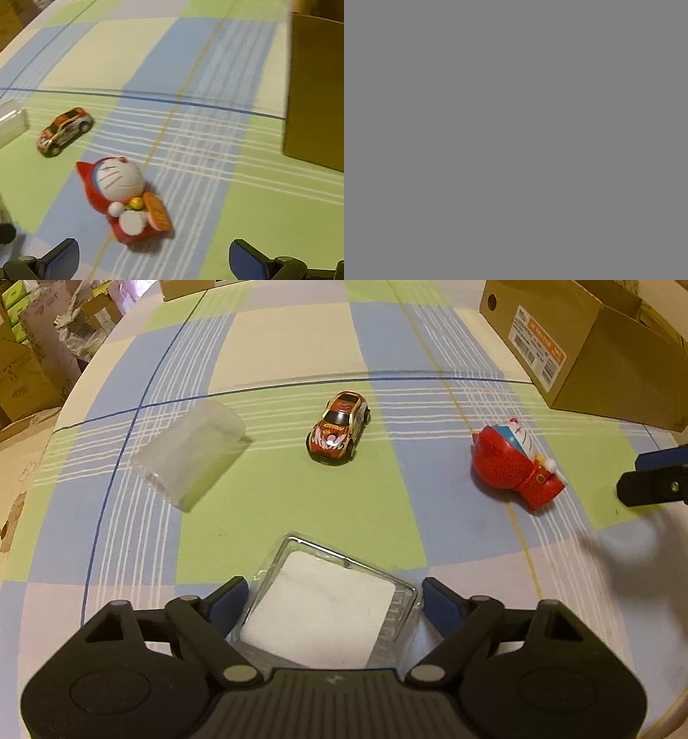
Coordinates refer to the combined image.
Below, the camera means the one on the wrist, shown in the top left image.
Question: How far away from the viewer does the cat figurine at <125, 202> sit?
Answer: 198mm

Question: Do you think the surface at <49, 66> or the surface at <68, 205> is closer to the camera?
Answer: The surface at <68, 205>

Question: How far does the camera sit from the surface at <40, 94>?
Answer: 369mm

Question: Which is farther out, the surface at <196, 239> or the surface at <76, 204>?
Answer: The surface at <76, 204>

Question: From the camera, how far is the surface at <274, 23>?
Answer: 356mm

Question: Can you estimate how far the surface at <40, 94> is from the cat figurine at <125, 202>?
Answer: 249mm

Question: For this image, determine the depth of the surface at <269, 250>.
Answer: 185mm

